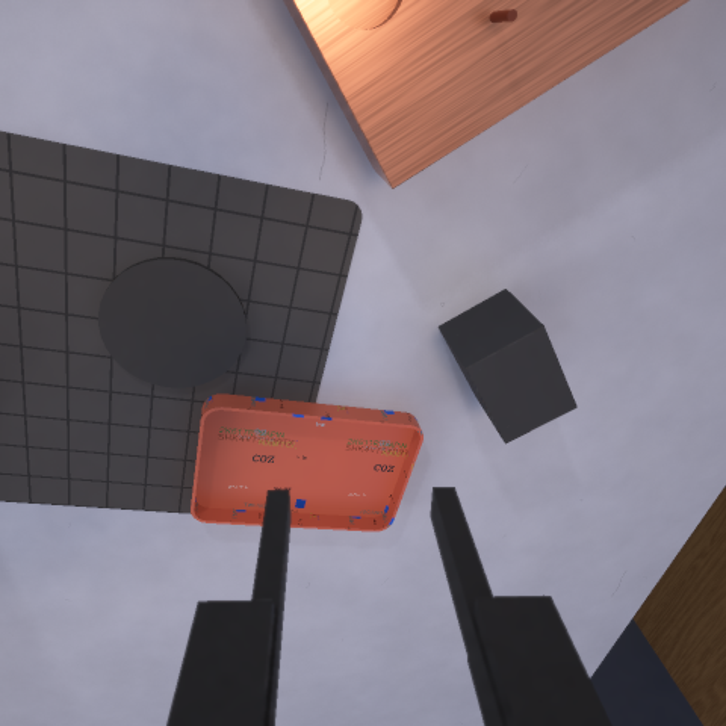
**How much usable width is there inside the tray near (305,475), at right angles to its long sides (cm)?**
10.2

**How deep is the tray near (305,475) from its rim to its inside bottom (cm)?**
1.3

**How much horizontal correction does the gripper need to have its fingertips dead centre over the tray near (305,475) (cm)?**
15.1

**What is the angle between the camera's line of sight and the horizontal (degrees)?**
57

